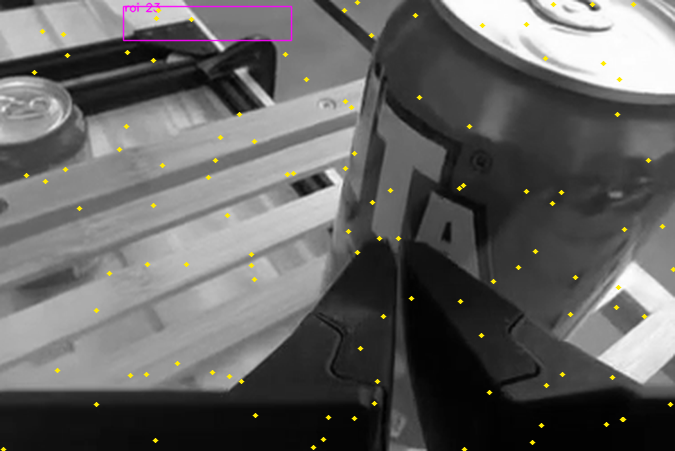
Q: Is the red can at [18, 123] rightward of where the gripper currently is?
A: Nope.
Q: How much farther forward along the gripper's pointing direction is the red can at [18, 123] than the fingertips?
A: 19.4 cm.
